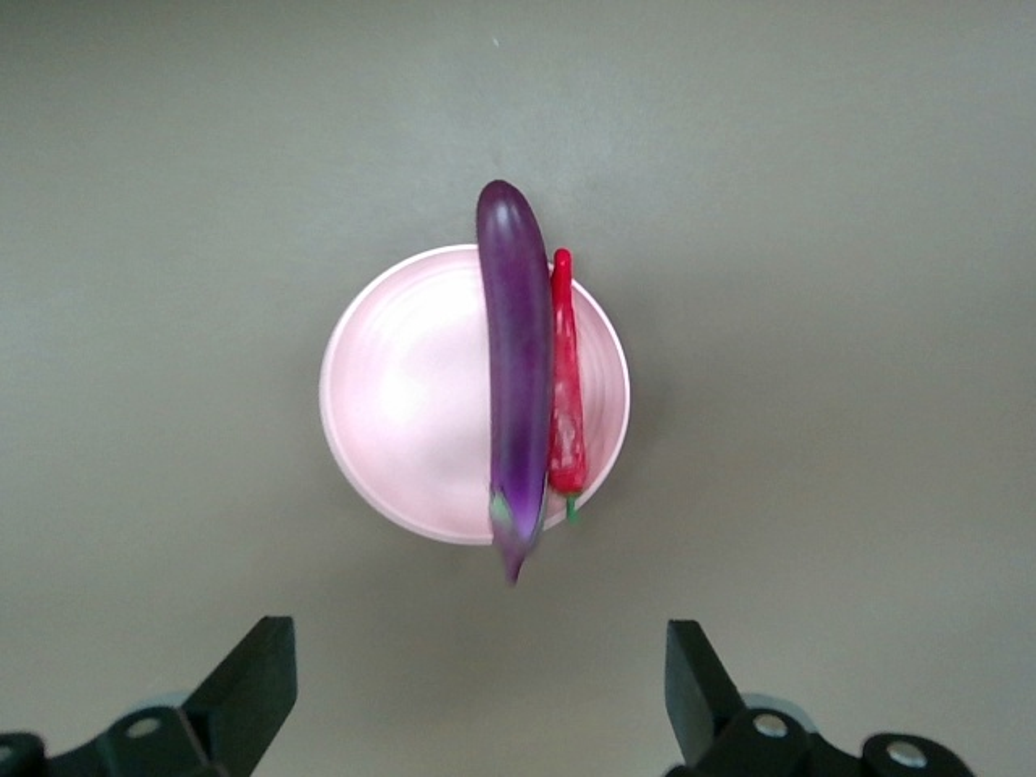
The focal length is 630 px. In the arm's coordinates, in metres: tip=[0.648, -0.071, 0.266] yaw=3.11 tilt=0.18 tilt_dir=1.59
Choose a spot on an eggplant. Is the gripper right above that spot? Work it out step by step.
Eggplant: pixel (518, 365)
Where the gripper would land: (502, 404)
Error right in the picture ≈ 0.010 m
Error up in the picture ≈ 0.024 m
Picture right, in the arm's axes = (cos(yaw), sin(yaw)) = (cos(3.11), sin(3.11)) = (-1.000, 0.032)
Picture up, in the arm's axes = (-sin(yaw), cos(yaw)) = (-0.032, -1.000)
Move = error right · picture right + error up · picture up = 0.010 · (-1.000, 0.032) + 0.024 · (-0.032, -1.000) = (-0.011, -0.024) m
New position = tip + move = (0.648, -0.071) + (-0.011, -0.024) = (0.637, -0.095) m
Distance to move = √((-0.011)² + (-0.024)²) = 0.026 m
Lined up (within 0.02 m)? 0.026 ≥ 0.02, so no
